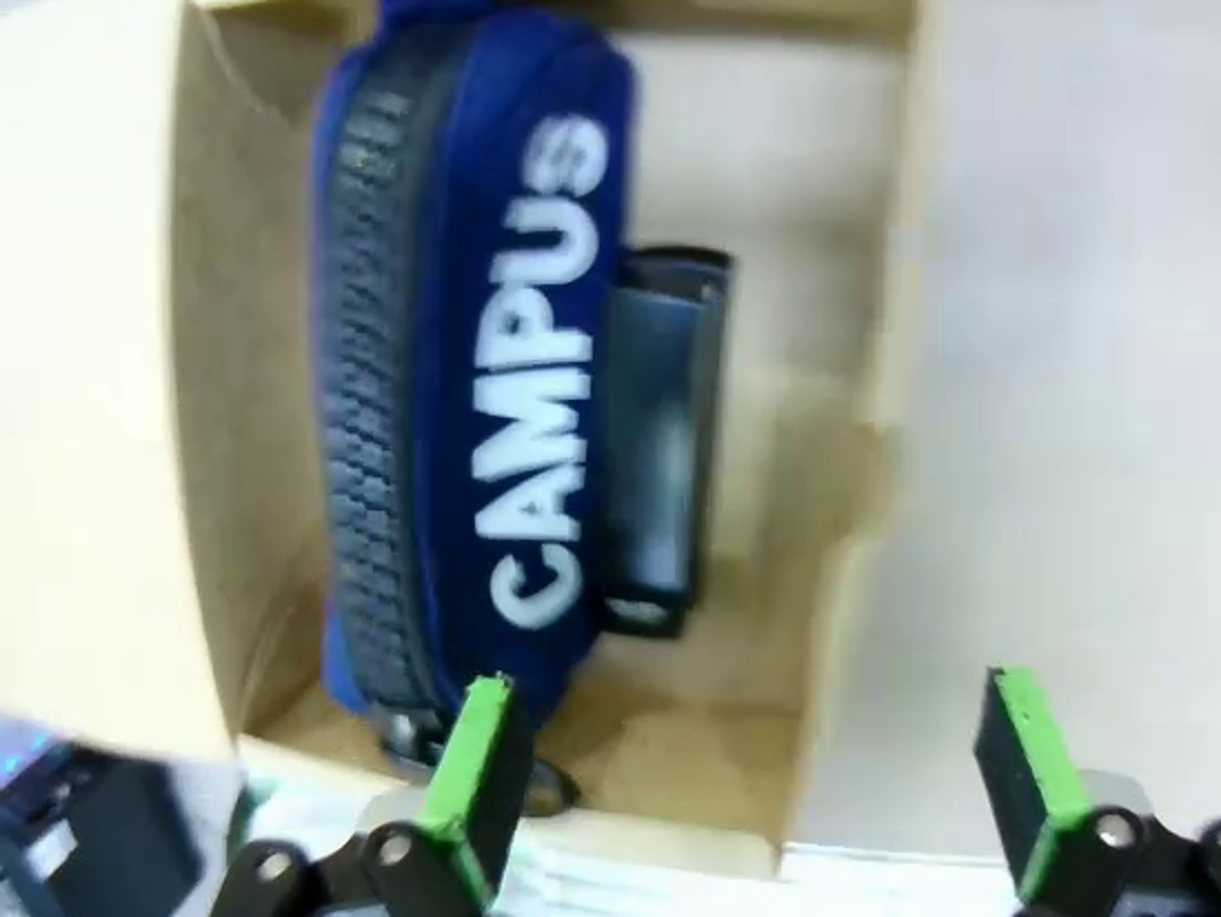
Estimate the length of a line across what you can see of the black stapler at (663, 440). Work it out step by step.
Actual size: about 3.1 cm
Edges: (604, 435), (715, 446)
Size in pixels = sqrt((715 - 604)^2 + (446 - 435)^2) = 112 px
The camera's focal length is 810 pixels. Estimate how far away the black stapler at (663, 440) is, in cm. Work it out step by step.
Distance from the camera = focal length * actual size / size in pixels = 810 * 3.1 / 112 = 22.4 cm
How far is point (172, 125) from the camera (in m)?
0.16
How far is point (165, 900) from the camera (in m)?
1.58
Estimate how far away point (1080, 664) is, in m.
0.27
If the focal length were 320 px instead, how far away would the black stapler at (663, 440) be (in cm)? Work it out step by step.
Distance from the camera = focal length * actual size / size in pixels = 320 * 3.1 / 112 = 8.9 cm
